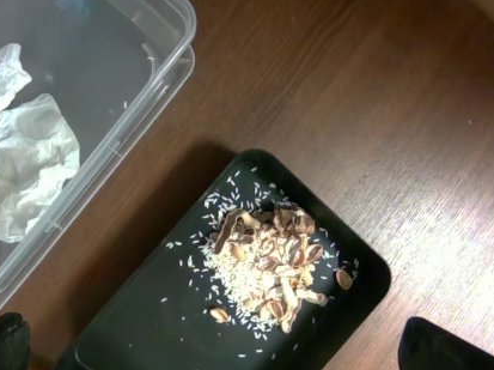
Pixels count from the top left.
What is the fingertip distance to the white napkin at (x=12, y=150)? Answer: 11.5 in
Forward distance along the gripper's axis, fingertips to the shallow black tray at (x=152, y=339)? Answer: 8.1 in
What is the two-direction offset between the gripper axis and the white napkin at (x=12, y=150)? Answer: Left 6.6 in, down 1.2 in
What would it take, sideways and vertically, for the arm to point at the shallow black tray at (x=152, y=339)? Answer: Left 2.3 in, down 8.2 in
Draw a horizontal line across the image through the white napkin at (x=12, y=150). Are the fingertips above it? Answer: No
